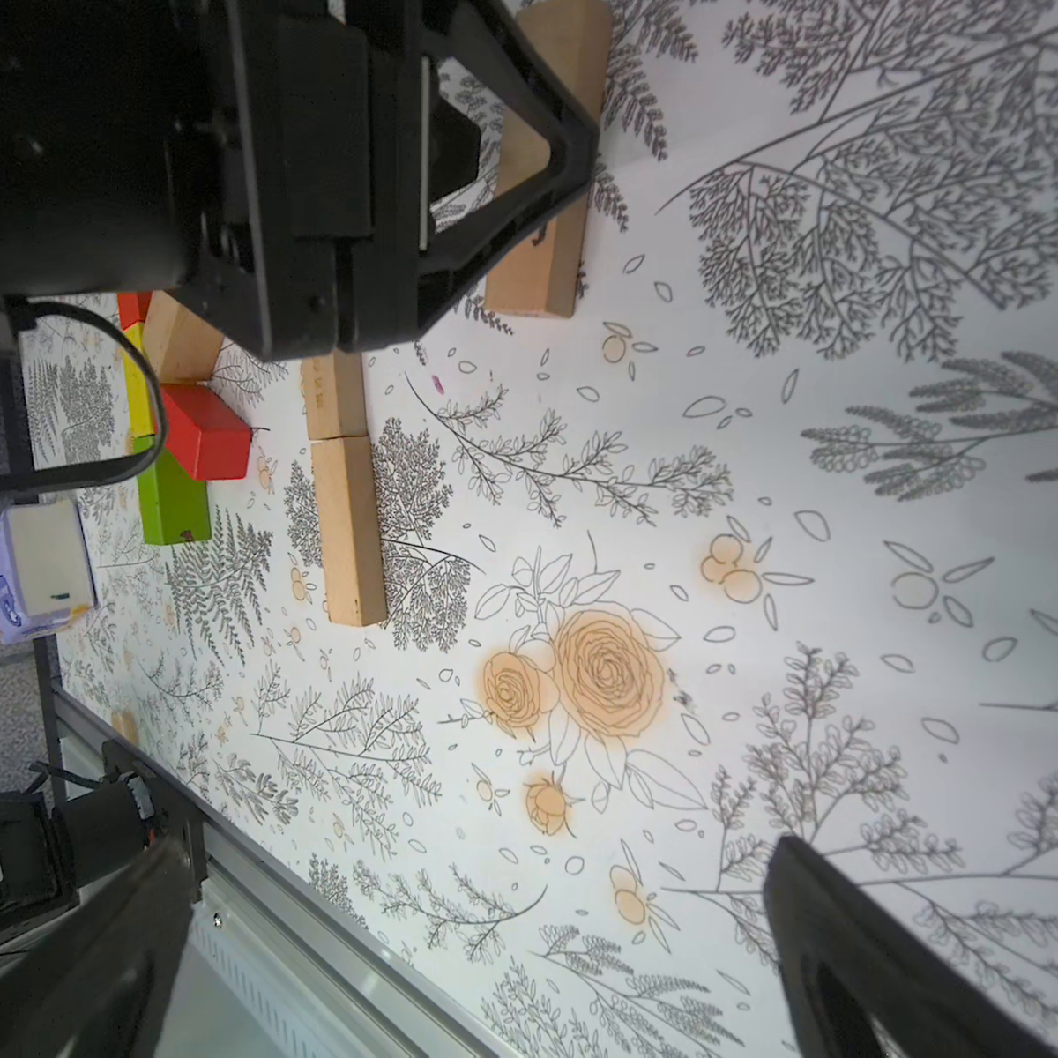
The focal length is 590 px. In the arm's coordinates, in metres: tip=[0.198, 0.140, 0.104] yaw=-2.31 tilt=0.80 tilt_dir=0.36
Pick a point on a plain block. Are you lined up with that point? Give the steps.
Plain block: pixel (346, 490)
Going straight down, the gripper lands at: (708, 691)
Error right in the picture ≈ -0.147 m
Error up in the picture ≈ 0.046 m
Picture right, in the arm's axes = (cos(yaw), sin(yaw)) = (cos(-2.31), sin(-2.31)) = (-0.674, -0.739)
Picture up, in the arm's axes = (-sin(yaw), cos(yaw)) = (0.739, -0.674)
Move = error right · picture right + error up · picture up = -0.147 · (-0.674, -0.739) + 0.046 · (0.739, -0.674) = (0.133, 0.078) m
Goal = tip + move = (0.198, 0.140) + (0.133, 0.078) = (0.331, 0.218) m
Length of the move = √(0.133² + 0.078²) = 0.154 m
Lined up (within 0.02 m)? 0.154 ≥ 0.02, so no
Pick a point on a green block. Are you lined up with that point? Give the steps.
Green block: pixel (169, 494)
Going straight down, the gripper lands at: (708, 691)
Error right in the picture ≈ -0.310 m
Error up in the picture ≈ 0.036 m
Picture right, in the arm's axes = (cos(yaw), sin(yaw)) = (cos(-2.31), sin(-2.31)) = (-0.674, -0.739)
Picture up, in the arm's axes = (-sin(yaw), cos(yaw)) = (0.739, -0.674)
Move = error right · picture right + error up · picture up = -0.310 · (-0.674, -0.739) + 0.036 · (0.739, -0.674) = (0.236, 0.205) m
Goal = tip + move = (0.198, 0.140) + (0.236, 0.205) = (0.434, 0.345) m
Length of the move = √(0.236² + 0.205²) = 0.313 m
Lined up (within 0.02 m)? 0.313 ≥ 0.02, so no
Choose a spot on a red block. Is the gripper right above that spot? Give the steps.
Red block: pixel (210, 438)
Going straight down, the gripper lands at: (708, 691)
Error right in the picture ≈ -0.251 m
Error up in the picture ≈ 0.066 m
Picture right, in the arm's axes = (cos(yaw), sin(yaw)) = (cos(-2.31), sin(-2.31)) = (-0.674, -0.739)
Picture up, in the arm's axes = (-sin(yaw), cos(yaw)) = (0.739, -0.674)
Move = error right · picture right + error up · picture up = -0.251 · (-0.674, -0.739) + 0.066 · (0.739, -0.674) = (0.218, 0.141) m
Goal = tip + move = (0.198, 0.140) + (0.218, 0.141) = (0.416, 0.281) m
Length of the move = √(0.218² + 0.141²) = 0.260 m
Lined up (within 0.02 m)? 0.260 ≥ 0.02, so no
